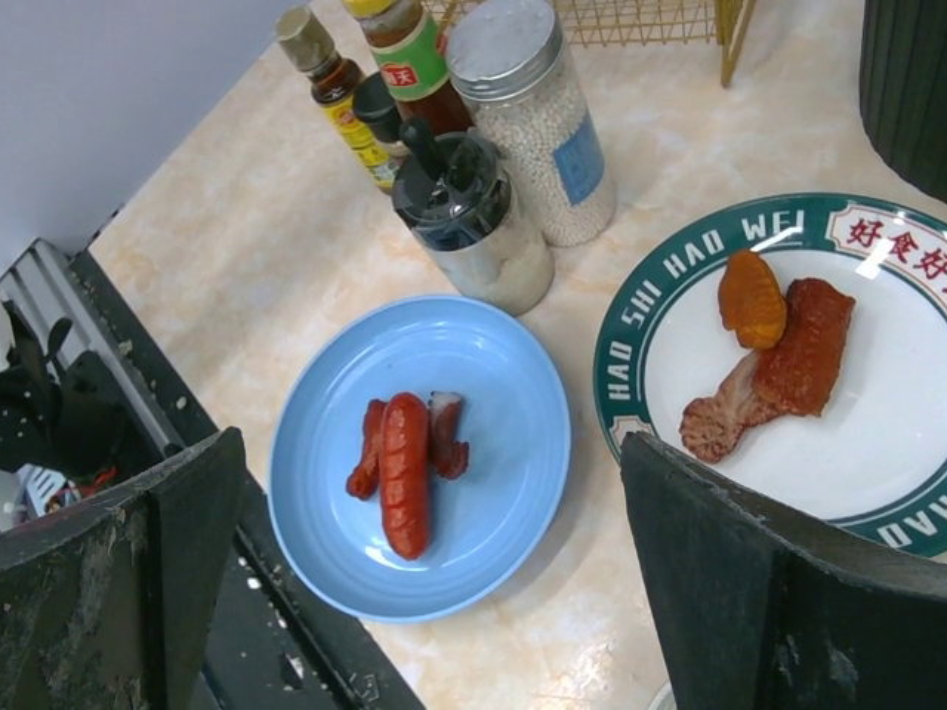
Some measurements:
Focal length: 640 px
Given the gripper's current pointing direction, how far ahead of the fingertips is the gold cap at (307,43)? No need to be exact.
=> Roughly 31 centimetres.
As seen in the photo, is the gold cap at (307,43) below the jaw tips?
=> No.
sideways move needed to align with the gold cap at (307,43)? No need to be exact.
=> Left: 8 centimetres.
